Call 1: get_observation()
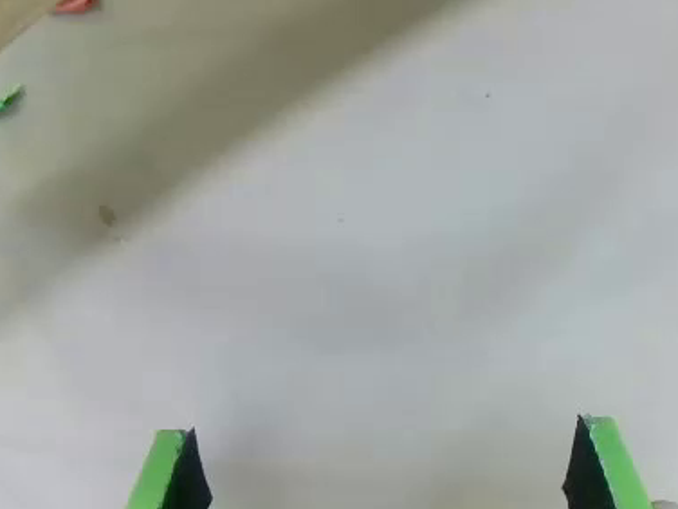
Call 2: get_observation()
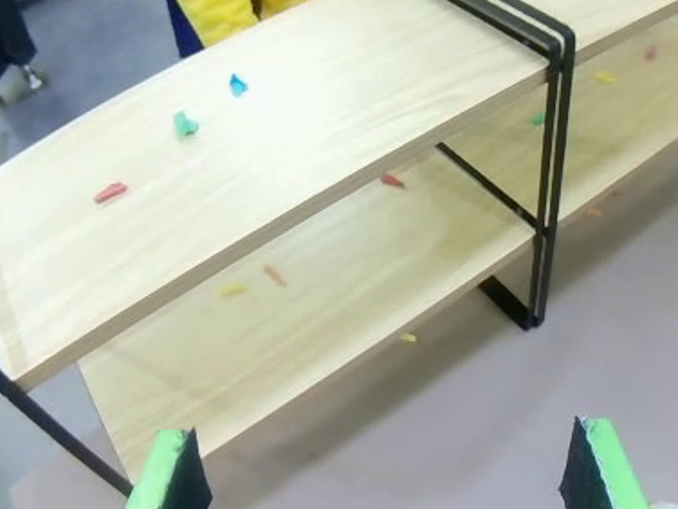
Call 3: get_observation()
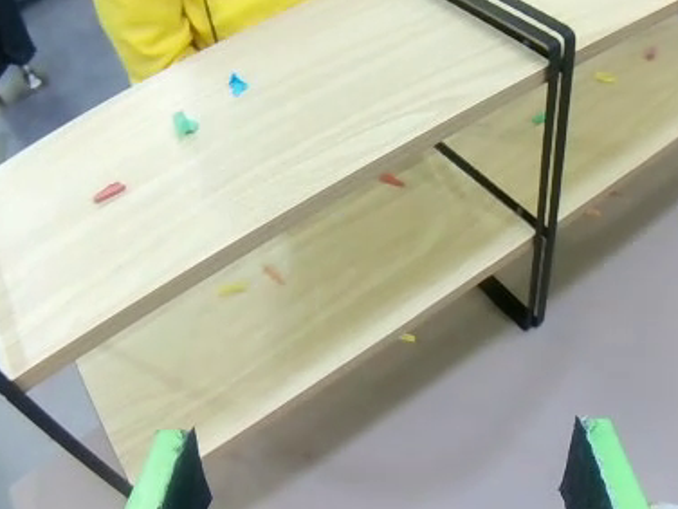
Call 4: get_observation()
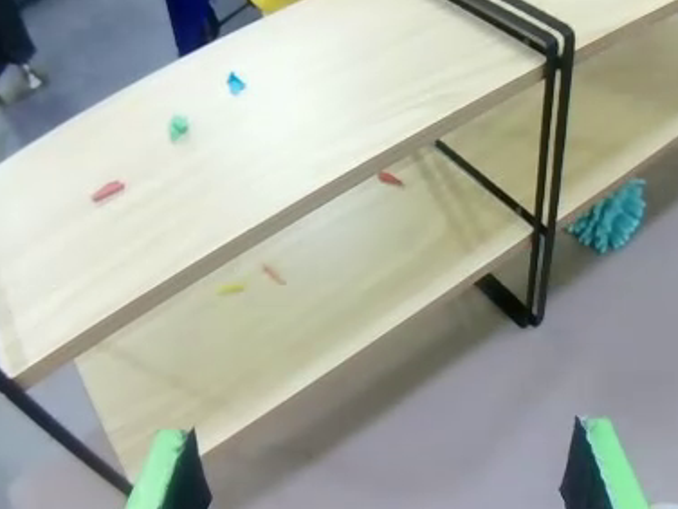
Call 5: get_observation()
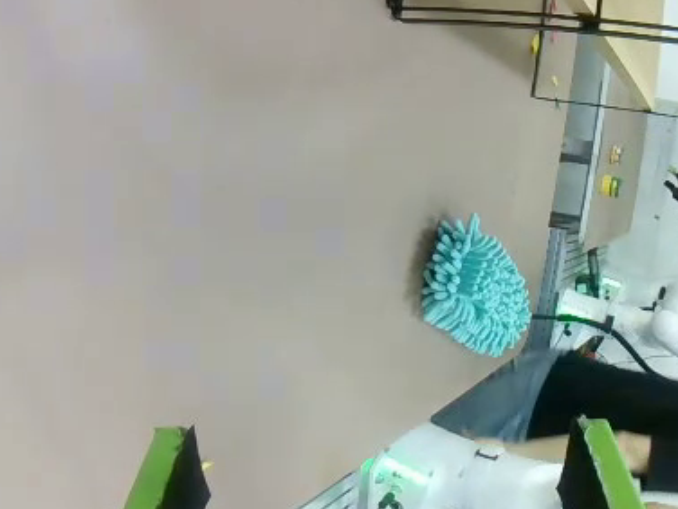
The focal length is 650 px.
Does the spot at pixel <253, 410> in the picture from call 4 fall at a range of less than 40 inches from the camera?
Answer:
Yes.
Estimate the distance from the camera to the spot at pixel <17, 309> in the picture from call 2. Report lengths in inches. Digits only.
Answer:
14.2
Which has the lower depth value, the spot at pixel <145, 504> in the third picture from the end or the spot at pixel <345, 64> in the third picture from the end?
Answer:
spot at pixel <145, 504> in the third picture from the end
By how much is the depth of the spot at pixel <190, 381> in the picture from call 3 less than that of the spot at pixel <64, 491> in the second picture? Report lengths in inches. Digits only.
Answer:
4.7
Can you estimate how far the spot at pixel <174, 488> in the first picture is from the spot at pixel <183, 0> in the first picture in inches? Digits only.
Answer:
8.5
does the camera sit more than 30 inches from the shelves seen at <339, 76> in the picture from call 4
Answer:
No.
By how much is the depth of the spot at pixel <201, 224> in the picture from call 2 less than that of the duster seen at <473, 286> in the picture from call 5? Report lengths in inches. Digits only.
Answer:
11.4
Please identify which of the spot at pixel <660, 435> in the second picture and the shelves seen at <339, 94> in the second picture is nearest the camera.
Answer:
shelves seen at <339, 94> in the second picture
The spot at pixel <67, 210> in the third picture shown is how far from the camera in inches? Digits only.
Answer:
15.9
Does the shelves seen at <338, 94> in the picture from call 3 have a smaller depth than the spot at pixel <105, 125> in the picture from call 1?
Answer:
No.
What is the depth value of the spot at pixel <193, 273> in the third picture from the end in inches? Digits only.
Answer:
14.2
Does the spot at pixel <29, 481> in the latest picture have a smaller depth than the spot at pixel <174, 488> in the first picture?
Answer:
No.
